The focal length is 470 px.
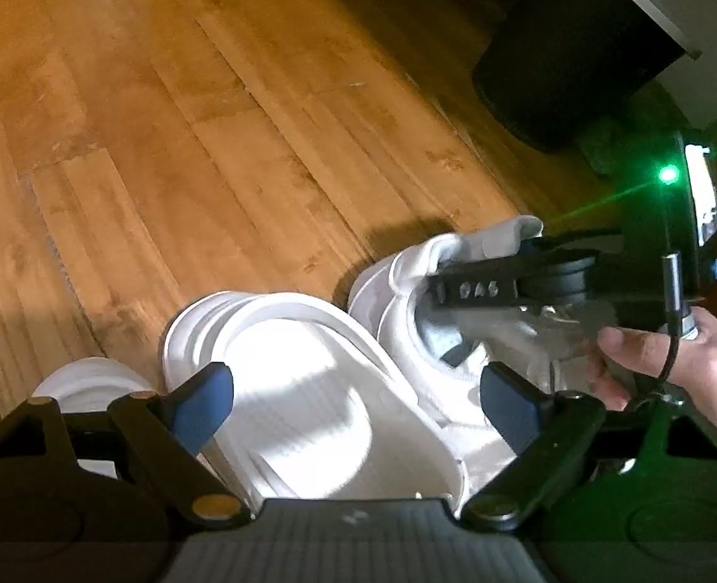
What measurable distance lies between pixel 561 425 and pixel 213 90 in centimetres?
38.1

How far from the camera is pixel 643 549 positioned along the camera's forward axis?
0.158 feet

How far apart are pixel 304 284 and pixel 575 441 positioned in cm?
26.2

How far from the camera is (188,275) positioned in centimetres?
28.8

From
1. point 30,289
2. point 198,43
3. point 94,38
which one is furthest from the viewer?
point 198,43

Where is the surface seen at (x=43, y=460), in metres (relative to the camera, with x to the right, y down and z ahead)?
(-0.054, 0.030, 0.064)

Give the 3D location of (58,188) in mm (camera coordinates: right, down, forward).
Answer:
(-202, -66, 266)

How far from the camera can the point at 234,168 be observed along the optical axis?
34.0 cm

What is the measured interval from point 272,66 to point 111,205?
0.724 feet

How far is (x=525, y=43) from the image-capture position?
1.544 feet

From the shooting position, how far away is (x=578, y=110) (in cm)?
49.5

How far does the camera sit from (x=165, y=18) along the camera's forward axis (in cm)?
37.8

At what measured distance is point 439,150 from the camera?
465 millimetres

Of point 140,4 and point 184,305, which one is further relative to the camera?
point 140,4

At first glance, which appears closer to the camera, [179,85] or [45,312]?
[45,312]

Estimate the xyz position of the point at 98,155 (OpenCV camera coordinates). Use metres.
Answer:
(-0.186, -0.095, 0.290)

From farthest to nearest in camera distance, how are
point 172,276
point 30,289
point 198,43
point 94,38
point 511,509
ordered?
point 198,43, point 94,38, point 172,276, point 30,289, point 511,509

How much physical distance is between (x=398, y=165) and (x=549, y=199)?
0.690ft

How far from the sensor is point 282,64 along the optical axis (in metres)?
0.418

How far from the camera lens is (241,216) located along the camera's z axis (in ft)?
1.066

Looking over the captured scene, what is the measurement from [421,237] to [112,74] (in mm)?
299
